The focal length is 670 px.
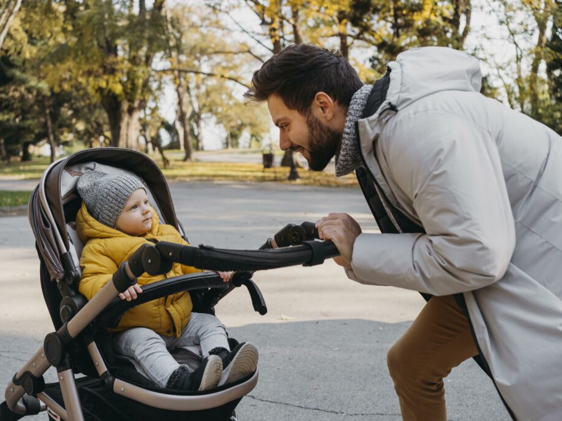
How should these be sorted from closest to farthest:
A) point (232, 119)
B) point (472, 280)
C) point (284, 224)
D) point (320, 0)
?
point (472, 280) < point (284, 224) < point (320, 0) < point (232, 119)

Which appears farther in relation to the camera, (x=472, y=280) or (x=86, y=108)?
(x=86, y=108)

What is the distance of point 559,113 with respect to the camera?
1596 cm

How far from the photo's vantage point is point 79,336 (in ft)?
8.58

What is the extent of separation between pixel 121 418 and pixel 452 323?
1.33 metres

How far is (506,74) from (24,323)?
46.6 feet

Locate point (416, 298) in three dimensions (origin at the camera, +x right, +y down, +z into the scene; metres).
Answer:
(1.20, 0.78, 5.92)

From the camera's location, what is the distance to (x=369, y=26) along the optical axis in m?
17.6

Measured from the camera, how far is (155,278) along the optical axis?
118 inches

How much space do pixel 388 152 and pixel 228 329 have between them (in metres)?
3.31

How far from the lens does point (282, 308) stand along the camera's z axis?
5579mm

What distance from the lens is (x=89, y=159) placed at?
11.1 ft

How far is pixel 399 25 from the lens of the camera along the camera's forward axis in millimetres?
17274

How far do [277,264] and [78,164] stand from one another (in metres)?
1.71

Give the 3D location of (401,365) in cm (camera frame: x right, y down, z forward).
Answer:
(45, 58, 250)

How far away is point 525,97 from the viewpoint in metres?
16.0

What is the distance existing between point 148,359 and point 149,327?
20 cm

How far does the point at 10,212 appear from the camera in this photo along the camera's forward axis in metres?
11.9

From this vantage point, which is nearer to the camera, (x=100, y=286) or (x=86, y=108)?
(x=100, y=286)

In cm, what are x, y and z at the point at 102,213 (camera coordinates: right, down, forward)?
(-84, 1, 312)

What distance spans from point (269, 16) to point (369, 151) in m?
15.6

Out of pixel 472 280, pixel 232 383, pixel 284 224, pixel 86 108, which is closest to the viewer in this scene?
pixel 472 280

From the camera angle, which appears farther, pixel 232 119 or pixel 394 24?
pixel 232 119
